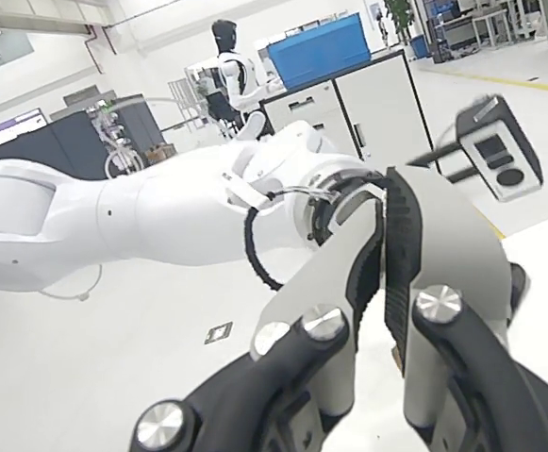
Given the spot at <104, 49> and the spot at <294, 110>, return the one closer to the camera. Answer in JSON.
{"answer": "spot at <294, 110>"}
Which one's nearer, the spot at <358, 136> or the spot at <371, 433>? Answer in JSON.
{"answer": "spot at <371, 433>"}
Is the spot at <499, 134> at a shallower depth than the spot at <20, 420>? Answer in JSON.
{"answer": true}
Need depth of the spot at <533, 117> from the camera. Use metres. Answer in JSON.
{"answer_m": 2.98}
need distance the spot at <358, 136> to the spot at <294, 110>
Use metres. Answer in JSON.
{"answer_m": 0.34}
